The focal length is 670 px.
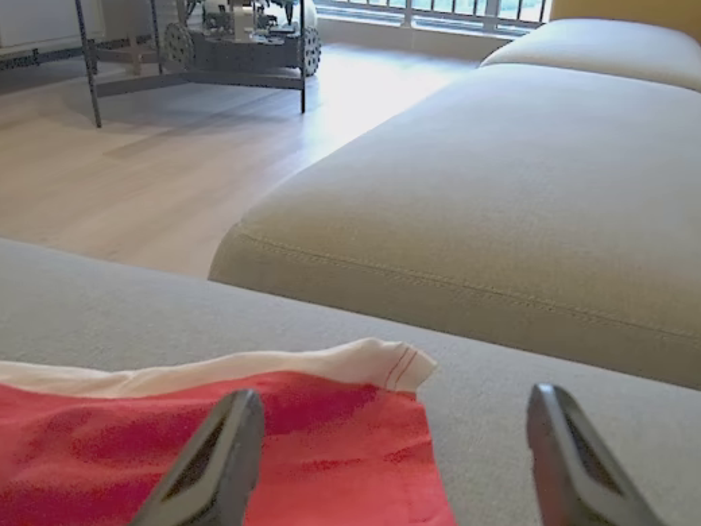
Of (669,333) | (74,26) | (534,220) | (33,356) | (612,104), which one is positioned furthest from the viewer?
(74,26)

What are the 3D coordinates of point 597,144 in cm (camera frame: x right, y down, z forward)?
(34.4, -16.4, 91.8)

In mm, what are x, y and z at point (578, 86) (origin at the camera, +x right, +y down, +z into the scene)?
(428, -329, 1241)

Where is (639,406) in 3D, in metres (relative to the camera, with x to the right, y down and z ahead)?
(0.164, 0.081, 0.367)

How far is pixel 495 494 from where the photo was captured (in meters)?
0.296

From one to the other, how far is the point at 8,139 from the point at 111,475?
1.995 m

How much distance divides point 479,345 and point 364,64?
2861 millimetres

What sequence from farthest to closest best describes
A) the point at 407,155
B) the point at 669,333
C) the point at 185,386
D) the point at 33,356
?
1. the point at 407,155
2. the point at 669,333
3. the point at 33,356
4. the point at 185,386

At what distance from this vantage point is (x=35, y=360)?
0.382m

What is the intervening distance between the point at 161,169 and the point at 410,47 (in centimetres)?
210.3

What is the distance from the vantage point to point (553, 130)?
0.976m

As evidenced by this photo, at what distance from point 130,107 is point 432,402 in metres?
2.185

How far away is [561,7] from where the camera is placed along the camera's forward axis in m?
2.470

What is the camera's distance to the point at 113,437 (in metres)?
0.251

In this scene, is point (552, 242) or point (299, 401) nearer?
point (299, 401)

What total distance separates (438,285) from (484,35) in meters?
3.054

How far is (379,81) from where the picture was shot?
9.289 feet

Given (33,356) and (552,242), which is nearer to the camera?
(33,356)

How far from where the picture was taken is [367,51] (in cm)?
340.1

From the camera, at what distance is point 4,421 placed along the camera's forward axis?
0.254 meters

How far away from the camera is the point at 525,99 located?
1148 millimetres

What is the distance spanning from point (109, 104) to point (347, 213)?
188.4cm

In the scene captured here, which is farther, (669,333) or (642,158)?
(642,158)
